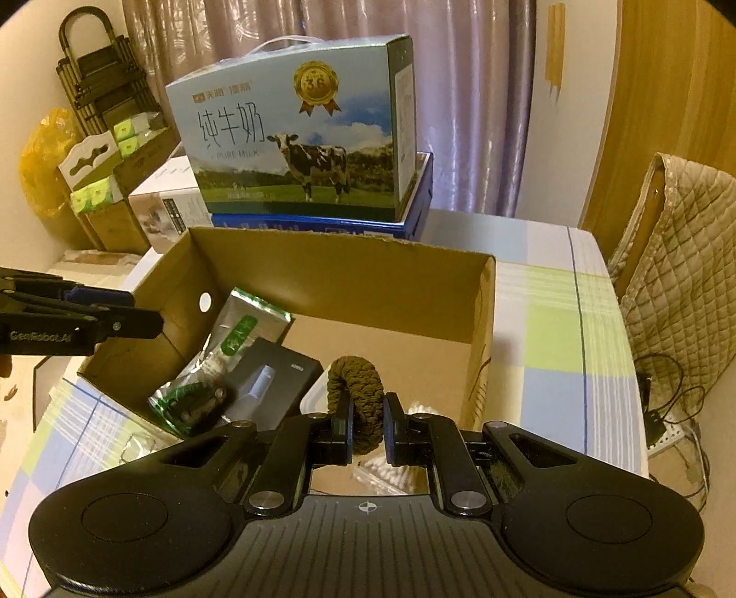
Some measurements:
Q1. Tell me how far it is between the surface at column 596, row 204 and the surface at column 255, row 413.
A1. about 57.3cm

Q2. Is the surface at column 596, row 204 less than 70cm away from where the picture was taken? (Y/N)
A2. Y

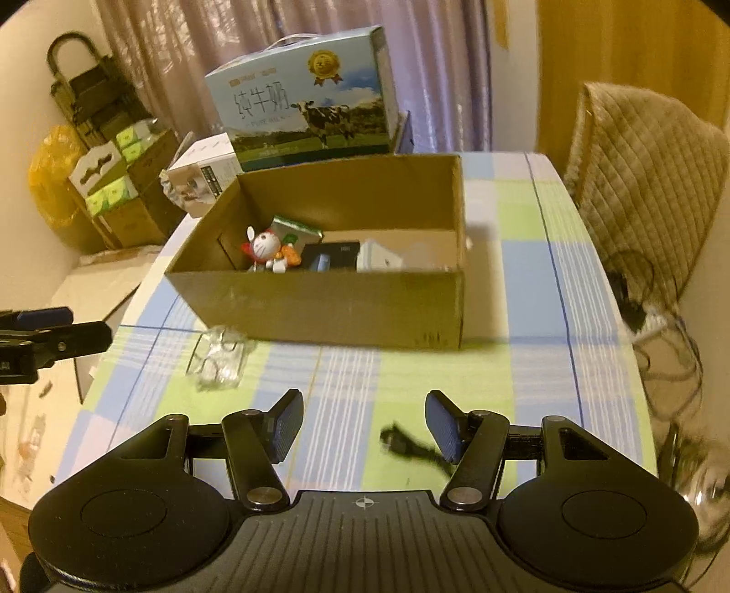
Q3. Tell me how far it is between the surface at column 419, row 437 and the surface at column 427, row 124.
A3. about 144.1cm

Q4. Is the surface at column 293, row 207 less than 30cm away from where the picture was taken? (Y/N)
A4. N

